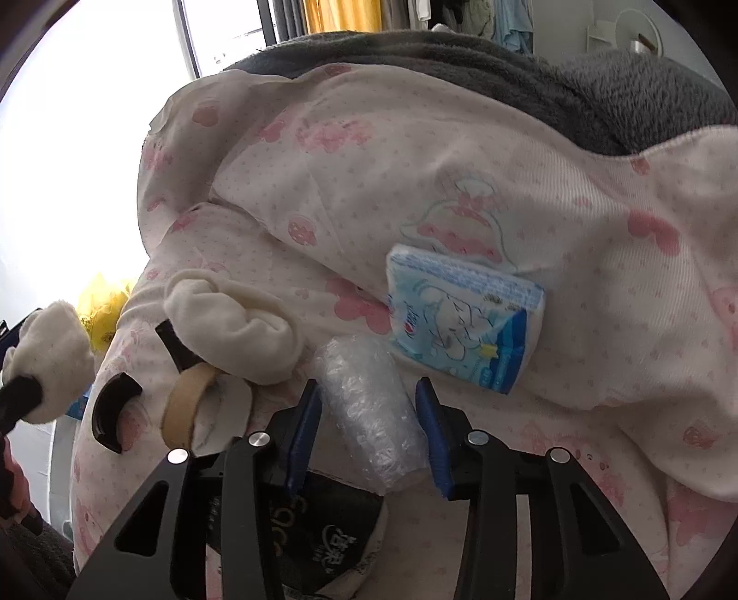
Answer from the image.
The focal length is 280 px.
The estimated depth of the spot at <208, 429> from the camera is 124 millimeters.
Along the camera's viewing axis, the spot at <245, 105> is 201 millimeters out.
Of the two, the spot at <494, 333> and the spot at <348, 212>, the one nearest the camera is the spot at <494, 333>.
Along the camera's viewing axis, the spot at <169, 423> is 87 millimeters out.
